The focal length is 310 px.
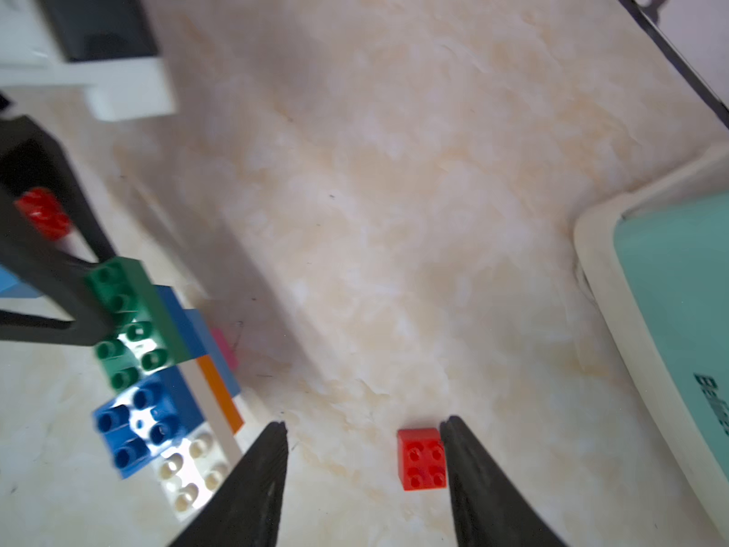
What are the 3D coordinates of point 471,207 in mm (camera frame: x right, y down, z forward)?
(95, -55, 273)

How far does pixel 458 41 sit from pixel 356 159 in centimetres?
15.4

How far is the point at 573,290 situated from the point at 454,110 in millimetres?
187

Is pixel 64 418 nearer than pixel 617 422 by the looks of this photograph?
Yes

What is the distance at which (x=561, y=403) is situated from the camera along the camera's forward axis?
261 millimetres

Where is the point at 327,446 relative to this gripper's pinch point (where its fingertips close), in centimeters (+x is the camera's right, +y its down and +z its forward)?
(-2.9, 7.4, 14.1)

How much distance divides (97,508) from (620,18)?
61.5cm

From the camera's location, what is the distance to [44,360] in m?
0.225

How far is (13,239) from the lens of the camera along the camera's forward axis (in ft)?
0.375

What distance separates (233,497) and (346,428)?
0.186 metres

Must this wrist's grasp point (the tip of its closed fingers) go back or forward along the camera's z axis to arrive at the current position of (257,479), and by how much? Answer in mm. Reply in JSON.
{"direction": "back", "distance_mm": 23}

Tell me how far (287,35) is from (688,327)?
1.238 ft

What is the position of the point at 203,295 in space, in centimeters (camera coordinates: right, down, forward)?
(-12.6, 1.6, 24.1)

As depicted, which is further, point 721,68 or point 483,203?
point 721,68

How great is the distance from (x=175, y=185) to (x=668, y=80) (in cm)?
49.0

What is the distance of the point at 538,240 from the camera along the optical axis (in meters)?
0.276

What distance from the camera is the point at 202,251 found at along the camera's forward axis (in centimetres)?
24.4

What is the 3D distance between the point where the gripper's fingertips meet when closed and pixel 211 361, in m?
0.142

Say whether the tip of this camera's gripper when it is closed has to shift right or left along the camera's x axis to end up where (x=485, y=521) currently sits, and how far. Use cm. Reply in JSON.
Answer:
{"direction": "right", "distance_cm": 2.5}

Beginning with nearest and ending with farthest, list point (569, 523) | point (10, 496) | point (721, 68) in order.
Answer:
point (10, 496) < point (569, 523) < point (721, 68)

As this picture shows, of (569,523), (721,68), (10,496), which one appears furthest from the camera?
(721,68)

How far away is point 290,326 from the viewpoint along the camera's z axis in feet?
0.803

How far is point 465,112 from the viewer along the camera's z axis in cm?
28.3

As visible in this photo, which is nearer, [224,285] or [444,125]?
[224,285]

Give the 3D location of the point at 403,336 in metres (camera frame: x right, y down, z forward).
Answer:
(0.032, 0.048, 0.253)

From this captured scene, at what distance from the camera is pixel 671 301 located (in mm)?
210

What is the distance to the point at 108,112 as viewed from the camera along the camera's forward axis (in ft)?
0.397
